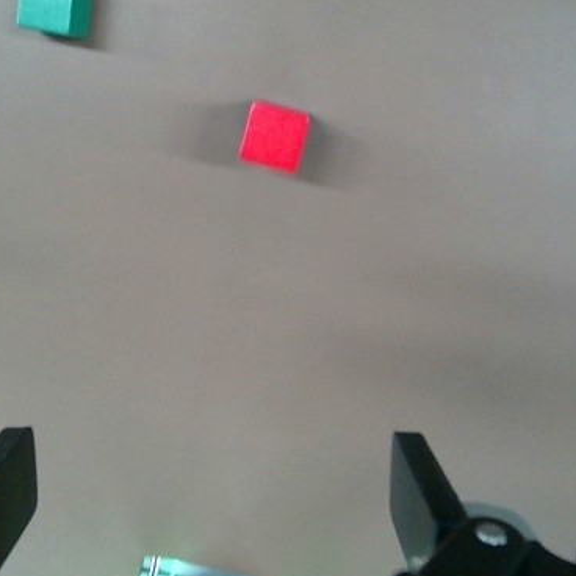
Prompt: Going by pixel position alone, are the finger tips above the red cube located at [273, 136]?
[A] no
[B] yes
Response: A

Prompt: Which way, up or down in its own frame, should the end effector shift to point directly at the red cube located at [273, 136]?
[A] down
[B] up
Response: B

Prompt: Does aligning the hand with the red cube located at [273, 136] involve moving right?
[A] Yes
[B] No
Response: A

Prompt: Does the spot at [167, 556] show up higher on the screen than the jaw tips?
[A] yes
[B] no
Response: B

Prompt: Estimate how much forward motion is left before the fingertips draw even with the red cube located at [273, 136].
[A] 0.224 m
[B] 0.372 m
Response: B

